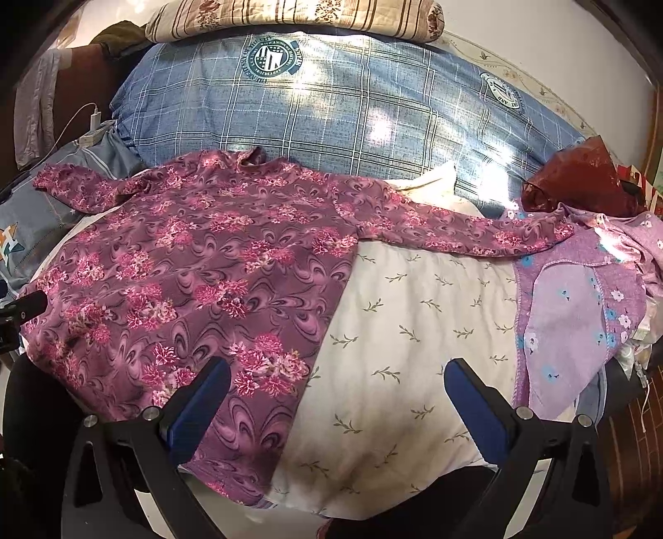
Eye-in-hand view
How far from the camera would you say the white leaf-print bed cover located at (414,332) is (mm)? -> 236 mm.
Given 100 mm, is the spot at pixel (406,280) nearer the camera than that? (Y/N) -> N.
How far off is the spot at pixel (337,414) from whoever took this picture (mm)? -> 179 mm.
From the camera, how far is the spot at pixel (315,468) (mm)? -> 156 mm.
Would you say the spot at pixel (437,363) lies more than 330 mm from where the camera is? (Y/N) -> N.
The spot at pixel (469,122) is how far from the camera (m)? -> 0.455 m.
